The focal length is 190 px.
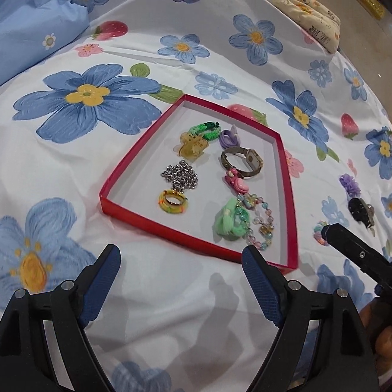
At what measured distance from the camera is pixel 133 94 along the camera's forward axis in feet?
0.955

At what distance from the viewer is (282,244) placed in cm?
20.8

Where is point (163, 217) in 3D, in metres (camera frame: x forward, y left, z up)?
(0.188, 0.033, -0.022)

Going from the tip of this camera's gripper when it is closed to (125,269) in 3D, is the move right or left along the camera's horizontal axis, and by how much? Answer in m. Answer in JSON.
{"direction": "left", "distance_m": 0.035}

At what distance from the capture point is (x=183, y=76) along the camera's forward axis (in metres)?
0.395

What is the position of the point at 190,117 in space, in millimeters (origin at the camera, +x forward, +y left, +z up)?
(321, 8, 144)

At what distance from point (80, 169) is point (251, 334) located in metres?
0.228

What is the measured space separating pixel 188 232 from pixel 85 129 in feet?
0.642

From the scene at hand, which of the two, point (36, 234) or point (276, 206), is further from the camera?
point (276, 206)

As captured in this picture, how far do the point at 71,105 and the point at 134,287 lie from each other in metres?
0.295

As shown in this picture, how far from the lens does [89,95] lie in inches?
10.16

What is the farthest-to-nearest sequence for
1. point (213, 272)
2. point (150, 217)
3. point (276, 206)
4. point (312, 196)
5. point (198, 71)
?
point (198, 71), point (312, 196), point (276, 206), point (150, 217), point (213, 272)

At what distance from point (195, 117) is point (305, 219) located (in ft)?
0.856

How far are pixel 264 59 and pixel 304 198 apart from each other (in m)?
0.444

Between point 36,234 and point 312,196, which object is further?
point 312,196

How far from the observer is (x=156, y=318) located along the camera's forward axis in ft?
0.310

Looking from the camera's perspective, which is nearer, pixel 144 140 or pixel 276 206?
pixel 144 140

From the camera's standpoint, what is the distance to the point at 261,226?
0.714 feet

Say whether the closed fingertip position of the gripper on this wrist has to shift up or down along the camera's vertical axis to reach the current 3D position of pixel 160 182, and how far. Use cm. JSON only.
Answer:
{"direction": "up", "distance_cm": 5.3}

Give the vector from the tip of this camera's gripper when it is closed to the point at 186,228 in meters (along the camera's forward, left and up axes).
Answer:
(0.061, -0.002, 0.004)

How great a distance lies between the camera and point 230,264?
155 mm

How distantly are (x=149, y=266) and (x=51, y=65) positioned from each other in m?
0.505

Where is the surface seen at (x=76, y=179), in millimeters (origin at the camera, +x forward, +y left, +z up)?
(169, 126, 17)

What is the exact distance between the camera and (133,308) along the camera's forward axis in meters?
0.094

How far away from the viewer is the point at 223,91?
1.391ft

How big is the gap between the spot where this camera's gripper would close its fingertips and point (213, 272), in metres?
0.035

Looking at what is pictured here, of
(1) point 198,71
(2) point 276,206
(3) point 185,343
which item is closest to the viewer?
(3) point 185,343
